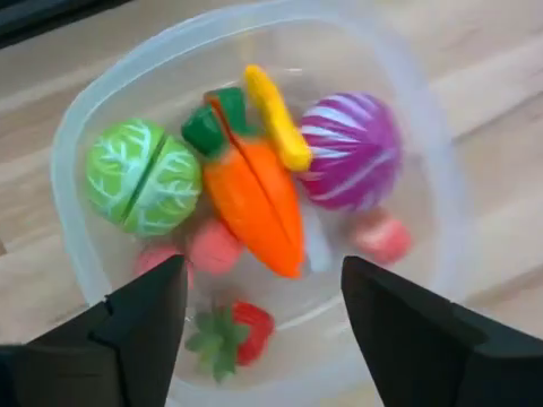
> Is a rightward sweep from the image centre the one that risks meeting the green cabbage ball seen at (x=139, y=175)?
no
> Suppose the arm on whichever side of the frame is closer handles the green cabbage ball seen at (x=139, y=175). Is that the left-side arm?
yes
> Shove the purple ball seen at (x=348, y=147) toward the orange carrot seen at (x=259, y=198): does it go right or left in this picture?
left
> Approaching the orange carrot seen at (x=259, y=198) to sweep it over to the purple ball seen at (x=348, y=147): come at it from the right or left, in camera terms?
left
